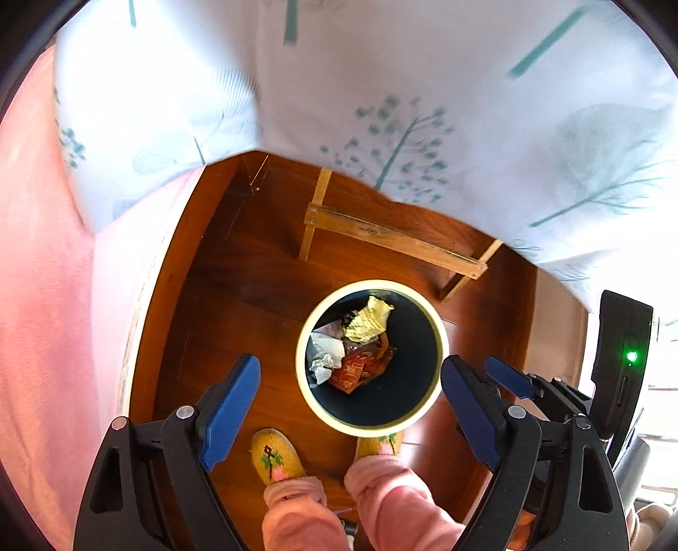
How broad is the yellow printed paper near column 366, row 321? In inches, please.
about 2.6 inches

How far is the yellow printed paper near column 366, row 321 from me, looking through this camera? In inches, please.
about 19.0 inches

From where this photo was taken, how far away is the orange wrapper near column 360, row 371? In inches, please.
about 20.6 inches

